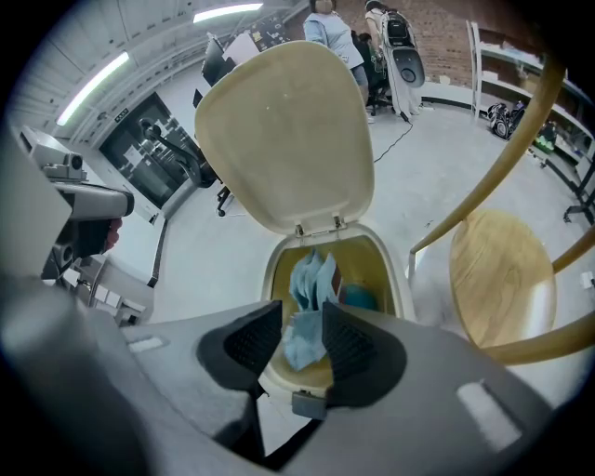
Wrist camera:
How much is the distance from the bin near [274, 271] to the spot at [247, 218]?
~98.6 cm
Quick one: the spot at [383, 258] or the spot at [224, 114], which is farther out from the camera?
the spot at [383, 258]
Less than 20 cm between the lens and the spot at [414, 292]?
no
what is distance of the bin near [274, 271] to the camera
~24.0 cm
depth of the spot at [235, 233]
~107.4 cm
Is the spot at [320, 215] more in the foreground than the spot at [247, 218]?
yes
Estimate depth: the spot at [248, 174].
~16.8 cm
